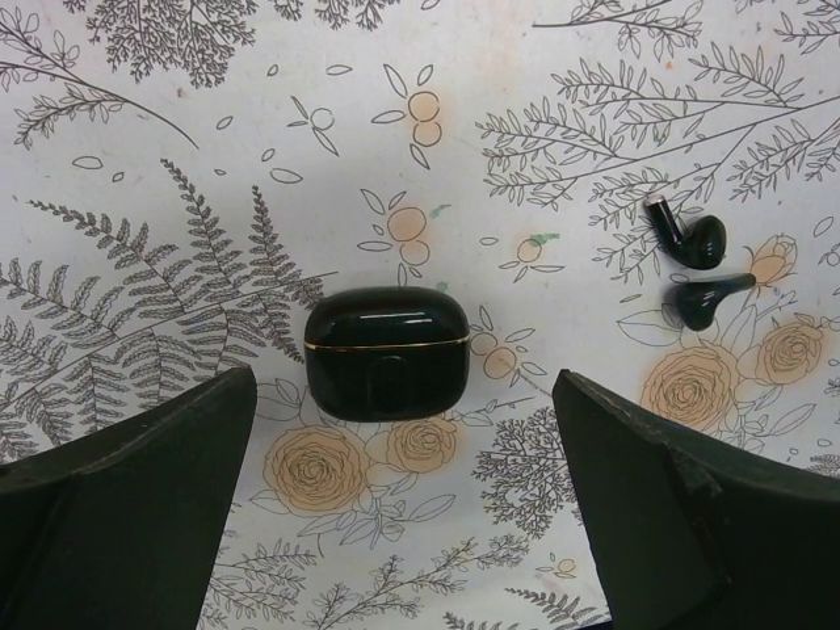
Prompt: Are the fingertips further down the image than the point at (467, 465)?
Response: no

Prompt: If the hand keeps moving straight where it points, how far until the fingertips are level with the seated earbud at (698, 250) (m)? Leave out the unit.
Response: 0.046

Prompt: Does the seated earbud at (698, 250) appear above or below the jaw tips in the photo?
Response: above

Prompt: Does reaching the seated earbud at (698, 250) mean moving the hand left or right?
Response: right

